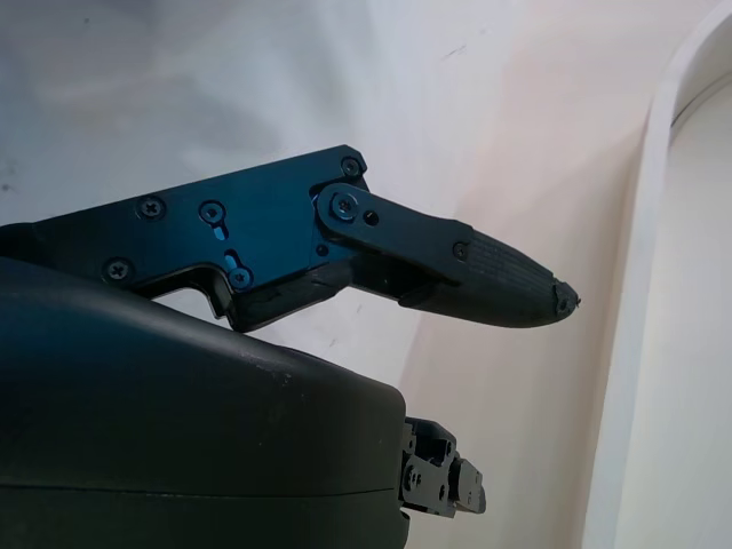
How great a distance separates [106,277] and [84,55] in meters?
0.16

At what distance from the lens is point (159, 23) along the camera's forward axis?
20.1 cm

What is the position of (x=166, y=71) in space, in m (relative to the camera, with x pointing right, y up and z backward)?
(-0.098, 0.095, -0.208)

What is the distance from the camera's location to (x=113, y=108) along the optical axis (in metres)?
0.19

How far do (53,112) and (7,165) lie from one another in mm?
26

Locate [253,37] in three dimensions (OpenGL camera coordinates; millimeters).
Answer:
(-69, 134, -251)

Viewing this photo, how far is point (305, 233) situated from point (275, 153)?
21.4 cm

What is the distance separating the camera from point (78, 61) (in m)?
0.17

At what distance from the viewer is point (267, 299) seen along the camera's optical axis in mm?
81

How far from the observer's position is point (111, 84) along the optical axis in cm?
18.7

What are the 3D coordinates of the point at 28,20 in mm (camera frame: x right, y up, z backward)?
(-123, 91, -158)

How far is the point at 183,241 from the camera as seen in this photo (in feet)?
0.24

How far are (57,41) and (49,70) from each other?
0.01m

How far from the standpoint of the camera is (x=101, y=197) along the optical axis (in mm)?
190

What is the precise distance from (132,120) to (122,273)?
0.524 ft

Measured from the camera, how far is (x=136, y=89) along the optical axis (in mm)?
197

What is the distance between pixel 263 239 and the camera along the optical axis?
0.263ft
